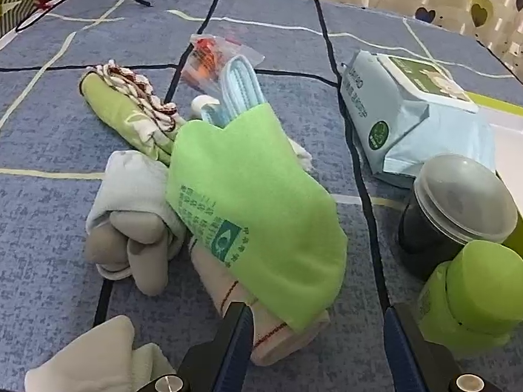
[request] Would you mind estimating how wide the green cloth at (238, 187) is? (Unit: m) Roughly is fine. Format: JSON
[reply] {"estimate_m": 0.06}
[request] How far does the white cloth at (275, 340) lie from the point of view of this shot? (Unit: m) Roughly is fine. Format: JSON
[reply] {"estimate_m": 0.15}
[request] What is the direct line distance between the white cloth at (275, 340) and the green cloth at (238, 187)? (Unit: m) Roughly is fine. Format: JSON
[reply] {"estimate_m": 0.07}
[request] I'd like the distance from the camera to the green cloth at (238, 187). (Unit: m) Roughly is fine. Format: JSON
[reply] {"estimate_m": 0.16}
